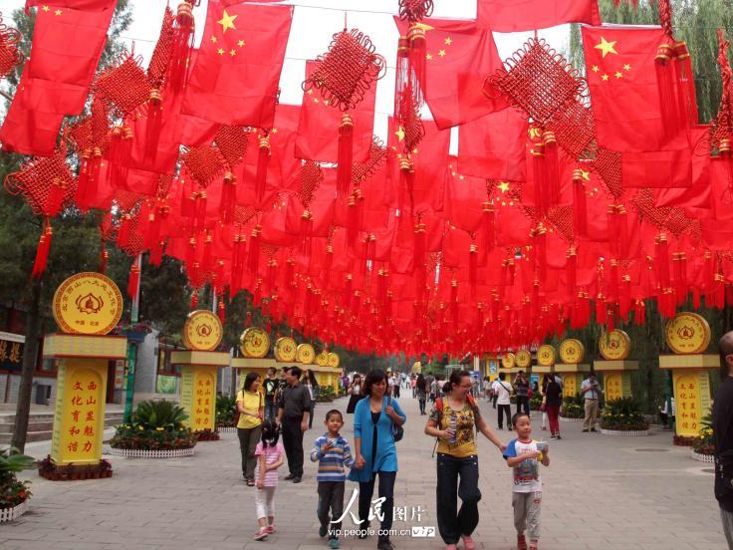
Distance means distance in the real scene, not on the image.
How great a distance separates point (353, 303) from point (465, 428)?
12862 mm

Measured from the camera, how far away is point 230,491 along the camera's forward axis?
320 inches

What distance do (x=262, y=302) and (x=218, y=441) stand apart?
678 cm

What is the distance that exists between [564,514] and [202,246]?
325 inches

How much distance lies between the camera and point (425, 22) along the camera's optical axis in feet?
17.6

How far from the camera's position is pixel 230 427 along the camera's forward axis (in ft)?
57.0

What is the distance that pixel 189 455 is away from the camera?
38.9ft

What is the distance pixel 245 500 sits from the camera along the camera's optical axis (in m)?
7.57

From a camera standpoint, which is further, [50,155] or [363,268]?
[363,268]

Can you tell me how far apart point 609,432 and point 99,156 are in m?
15.5

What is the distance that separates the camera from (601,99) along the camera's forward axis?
203 inches

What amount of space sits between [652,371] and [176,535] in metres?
18.3

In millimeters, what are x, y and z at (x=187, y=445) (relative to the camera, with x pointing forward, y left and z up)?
(11845, 3537, -3383)

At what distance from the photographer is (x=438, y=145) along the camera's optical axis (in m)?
7.81

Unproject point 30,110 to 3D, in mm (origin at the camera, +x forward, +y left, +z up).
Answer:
(5569, 3105, 1524)

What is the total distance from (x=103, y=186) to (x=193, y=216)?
1278 mm

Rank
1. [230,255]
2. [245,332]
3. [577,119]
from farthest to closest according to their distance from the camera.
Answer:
[245,332]
[230,255]
[577,119]

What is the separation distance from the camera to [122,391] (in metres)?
30.2

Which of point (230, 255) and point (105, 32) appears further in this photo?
point (230, 255)

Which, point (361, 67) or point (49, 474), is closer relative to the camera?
point (361, 67)

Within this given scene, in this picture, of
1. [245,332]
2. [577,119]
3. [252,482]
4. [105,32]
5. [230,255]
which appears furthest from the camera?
[245,332]

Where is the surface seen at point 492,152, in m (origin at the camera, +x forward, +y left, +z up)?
(6.51, -1.39, 1.35)

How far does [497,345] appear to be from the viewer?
95.1ft
